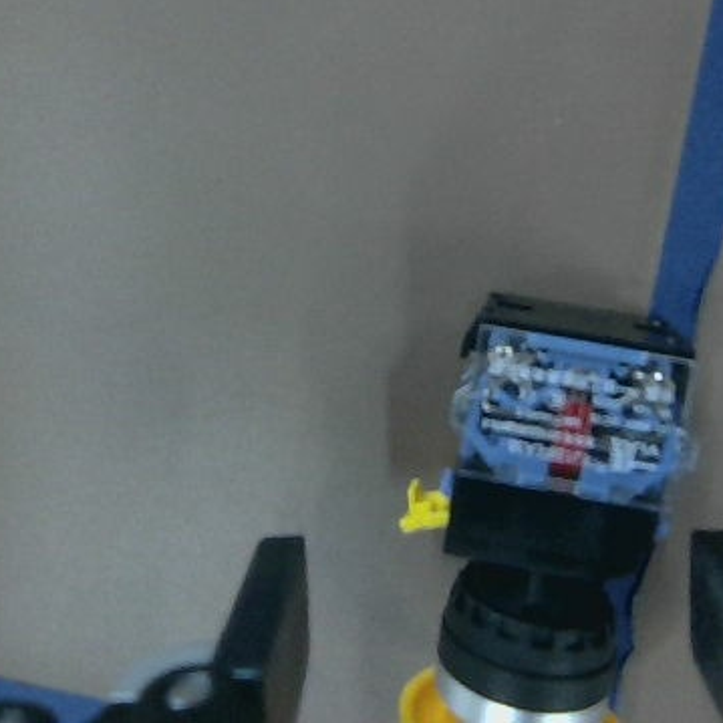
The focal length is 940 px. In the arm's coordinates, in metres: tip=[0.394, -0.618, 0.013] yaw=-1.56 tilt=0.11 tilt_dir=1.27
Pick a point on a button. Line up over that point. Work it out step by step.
Button: pixel (572, 431)
Spot straight below the gripper: (496, 579)
Gap right in the image ≈ 0.013 m
Gap up in the image ≈ 0.029 m
Image right, in the arm's axes = (cos(yaw), sin(yaw)) = (cos(-1.56), sin(-1.56)) = (0.011, -1.000)
Image up, in the arm's axes = (-sin(yaw), cos(yaw)) = (1.000, 0.011)
Move = gap right × image right + gap up × image up = 0.013 × (0.011, -1.000) + 0.029 × (1.000, 0.011) = (0.029, -0.013) m
Target = tip + move = (0.394, -0.618) + (0.029, -0.013) = (0.423, -0.631) m
Length of the move = √(0.029² + (-0.013)²) = 0.032 m
Lined up already (within 0.02 m)? 0.032 ≥ 0.02, so no
